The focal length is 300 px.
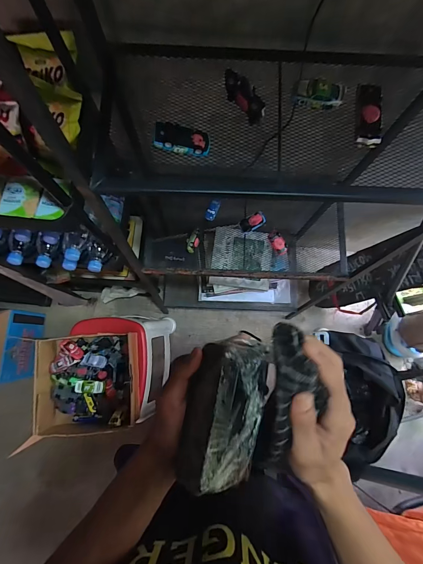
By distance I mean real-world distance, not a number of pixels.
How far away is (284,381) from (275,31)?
528 mm

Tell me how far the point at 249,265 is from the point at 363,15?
2.506 feet

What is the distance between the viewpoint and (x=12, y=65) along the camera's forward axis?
26.1cm

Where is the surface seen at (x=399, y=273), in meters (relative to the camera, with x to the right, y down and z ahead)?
(0.577, -0.026, 0.909)

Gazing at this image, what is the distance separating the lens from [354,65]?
0.56 metres

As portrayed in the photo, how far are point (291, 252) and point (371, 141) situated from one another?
0.82 metres

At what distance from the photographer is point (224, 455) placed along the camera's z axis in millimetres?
261

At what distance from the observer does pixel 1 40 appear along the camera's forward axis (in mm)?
242

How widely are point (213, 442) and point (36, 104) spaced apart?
1.190 feet

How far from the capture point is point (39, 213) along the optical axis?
55.1 centimetres

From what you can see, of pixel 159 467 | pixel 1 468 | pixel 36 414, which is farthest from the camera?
pixel 1 468

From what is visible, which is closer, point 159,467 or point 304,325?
point 159,467

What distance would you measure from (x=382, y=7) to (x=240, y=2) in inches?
8.12

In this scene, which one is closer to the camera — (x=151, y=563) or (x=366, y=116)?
(x=151, y=563)

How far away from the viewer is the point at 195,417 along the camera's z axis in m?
0.27

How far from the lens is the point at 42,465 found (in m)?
1.26

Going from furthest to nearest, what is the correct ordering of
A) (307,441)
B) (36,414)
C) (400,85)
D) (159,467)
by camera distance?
1. (36,414)
2. (400,85)
3. (159,467)
4. (307,441)

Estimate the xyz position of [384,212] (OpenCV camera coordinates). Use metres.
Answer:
(0.648, -0.259, 1.107)

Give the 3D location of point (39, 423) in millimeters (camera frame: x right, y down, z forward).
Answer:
(-457, 377, 785)

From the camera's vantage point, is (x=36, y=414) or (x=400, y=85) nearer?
(x=400, y=85)

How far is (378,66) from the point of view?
54.9 cm

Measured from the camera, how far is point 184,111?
0.61 m

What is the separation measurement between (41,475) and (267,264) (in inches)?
50.94
